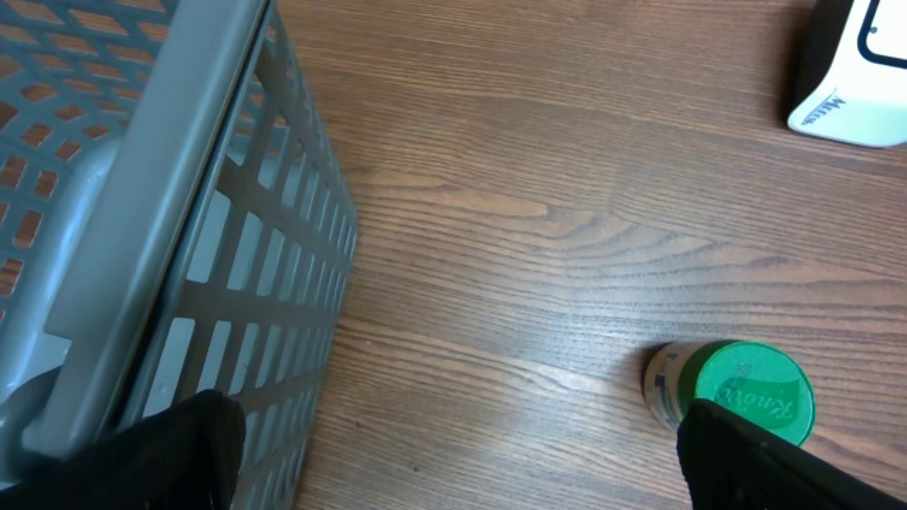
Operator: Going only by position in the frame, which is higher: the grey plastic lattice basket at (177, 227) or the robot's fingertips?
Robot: The grey plastic lattice basket at (177, 227).
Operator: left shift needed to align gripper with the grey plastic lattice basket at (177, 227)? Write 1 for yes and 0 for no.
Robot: 1
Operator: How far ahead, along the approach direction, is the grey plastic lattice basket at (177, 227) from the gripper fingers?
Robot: 8 mm.
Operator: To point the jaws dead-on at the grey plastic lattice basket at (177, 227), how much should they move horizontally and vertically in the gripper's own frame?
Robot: 50 mm to the left / 40 mm up.
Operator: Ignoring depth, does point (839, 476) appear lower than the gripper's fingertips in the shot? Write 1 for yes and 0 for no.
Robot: 1.
